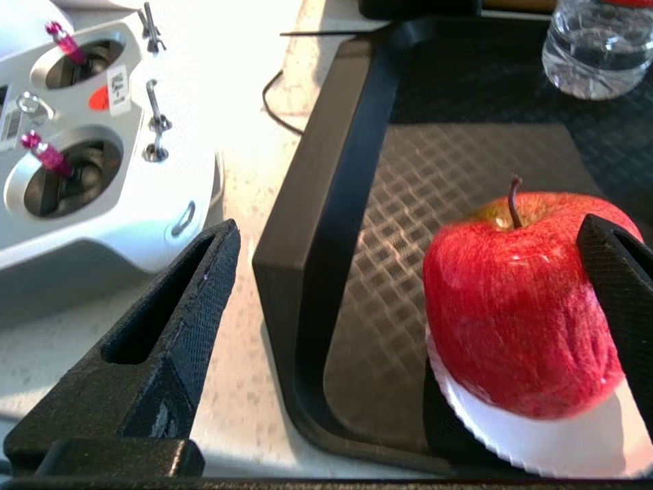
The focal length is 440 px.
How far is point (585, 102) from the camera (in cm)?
28.8
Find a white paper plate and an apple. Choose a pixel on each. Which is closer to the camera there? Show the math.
White paper plate: pixel (594, 444), depth: about 17.0 cm
Apple: pixel (515, 317), depth: about 13.4 cm
Compare the depths: 13.4 < 17.0
Answer: apple
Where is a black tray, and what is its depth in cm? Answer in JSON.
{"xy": [443, 114], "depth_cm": 28.5}
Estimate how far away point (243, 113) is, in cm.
30.7
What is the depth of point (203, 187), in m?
0.21
